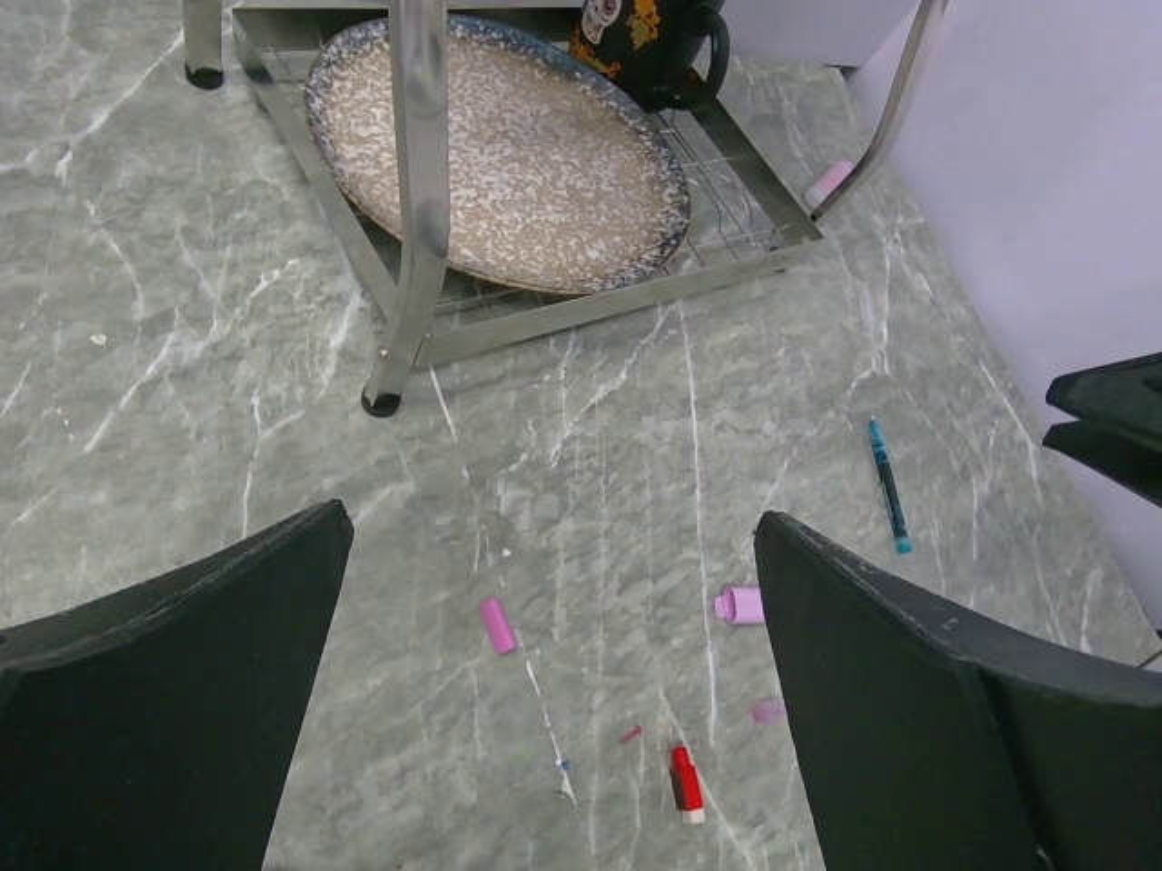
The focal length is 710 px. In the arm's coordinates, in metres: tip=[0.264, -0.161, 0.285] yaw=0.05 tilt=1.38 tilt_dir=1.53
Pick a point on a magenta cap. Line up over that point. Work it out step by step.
Magenta cap: pixel (494, 616)
Spot straight below the gripper: (358, 693)
Error right in the image ≈ 0.068 m
Error up in the image ≈ 0.047 m
Image right, in the arm's axes = (cos(yaw), sin(yaw)) = (cos(0.05), sin(0.05)) = (0.999, 0.050)
Image up, in the arm's axes = (-sin(yaw), cos(yaw)) = (-0.050, 0.999)
Move = error right × image right + error up × image up = 0.068 × (0.999, 0.050) + 0.047 × (-0.050, 0.999) = (0.066, 0.050) m
Target = tip + move = (0.264, -0.161) + (0.066, 0.050) = (0.330, -0.111) m
Distance to move = √(0.066² + 0.050²) = 0.083 m
Already lined up (within 0.02 m)? 0.083 ≥ 0.02, so no
